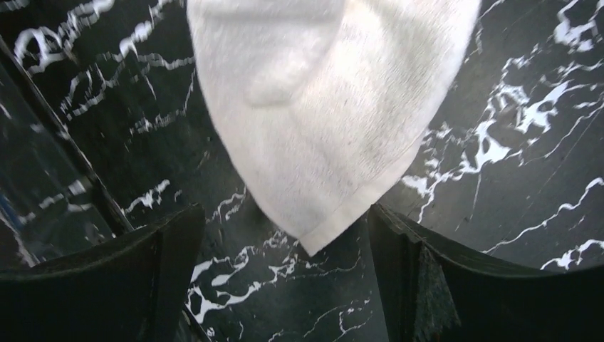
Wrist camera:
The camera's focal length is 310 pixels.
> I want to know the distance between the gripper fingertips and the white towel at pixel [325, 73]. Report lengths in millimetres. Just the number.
95
